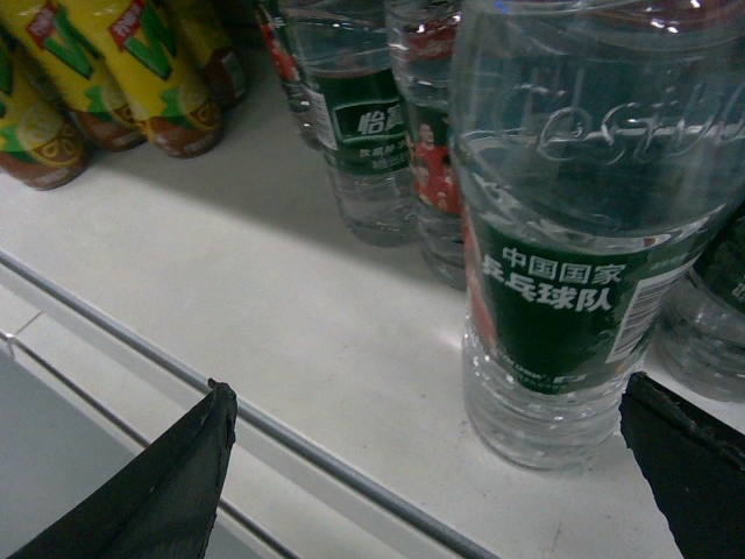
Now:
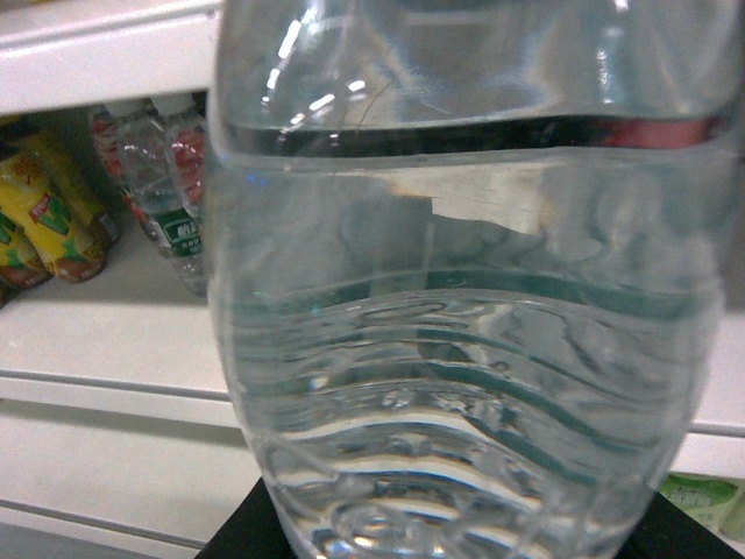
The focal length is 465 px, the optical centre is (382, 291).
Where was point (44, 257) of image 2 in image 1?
[135, 111]
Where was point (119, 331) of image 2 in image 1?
[226, 268]
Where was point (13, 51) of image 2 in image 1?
out of view
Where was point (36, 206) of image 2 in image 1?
[121, 19]
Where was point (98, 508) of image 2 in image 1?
hidden
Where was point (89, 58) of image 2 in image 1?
out of view
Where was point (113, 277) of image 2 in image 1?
[230, 161]
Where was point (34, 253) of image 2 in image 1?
[123, 100]
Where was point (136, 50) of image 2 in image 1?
out of view
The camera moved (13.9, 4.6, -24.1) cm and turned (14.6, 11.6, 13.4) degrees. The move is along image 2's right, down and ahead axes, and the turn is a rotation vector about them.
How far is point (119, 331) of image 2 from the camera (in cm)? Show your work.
In image 1: (226, 268)
Lens distortion: small
Corrected for the turn = (226, 268) rotated by (-14.6, -11.6, -13.4) degrees = (119, 445)
Disparity in y = 445 - 331 = 114 px
Pixels from centre = 445 - 291 = 154 px
Depth = (focal length * move down - pixels from centre * move ahead) / disparity = (465 * 4.6 - 154 * (-24.1)) / 114 = (2139 - (-3711.4)) / 114 = 5850.4 / 114 = 51.3 cm
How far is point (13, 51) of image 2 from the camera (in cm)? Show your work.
In image 1: out of view, so can't triangulate
Depth by eye ≈ 23.7 cm
